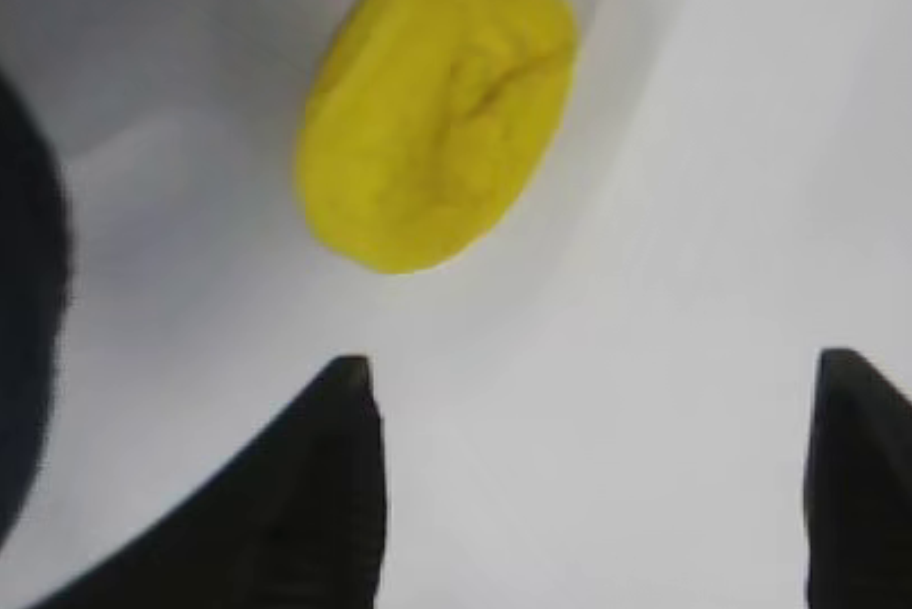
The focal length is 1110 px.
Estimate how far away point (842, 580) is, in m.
0.10
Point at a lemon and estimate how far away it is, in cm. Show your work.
Location: (437, 103)
Edge pixels: (332, 45), (543, 151)
Size in the image = √((543 - 332)² + (151 - 45)²) = 236 px
True size ≈ 4.7 cm
Depth = focal length · true size / size in the image = 1110 · 4.7 / 236 = 22.1 cm
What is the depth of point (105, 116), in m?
0.25
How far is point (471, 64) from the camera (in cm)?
21.5
